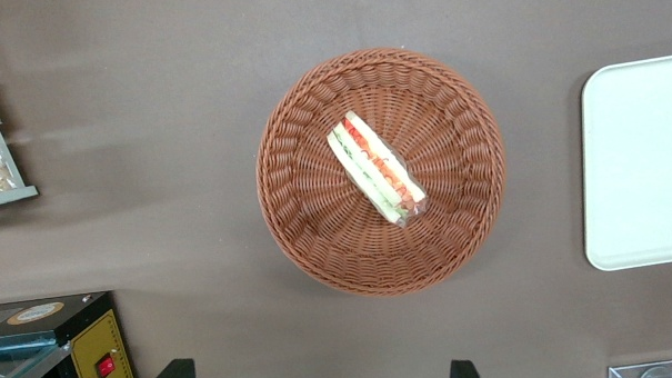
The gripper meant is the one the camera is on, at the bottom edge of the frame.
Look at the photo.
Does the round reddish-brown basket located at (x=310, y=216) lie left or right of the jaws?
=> left
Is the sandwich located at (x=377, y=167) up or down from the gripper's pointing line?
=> up
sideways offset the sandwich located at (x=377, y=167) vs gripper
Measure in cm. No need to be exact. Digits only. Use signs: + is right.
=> 3
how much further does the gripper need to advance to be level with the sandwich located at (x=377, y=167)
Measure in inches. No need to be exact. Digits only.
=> 13
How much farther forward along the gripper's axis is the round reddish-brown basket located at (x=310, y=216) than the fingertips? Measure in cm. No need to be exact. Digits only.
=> 41
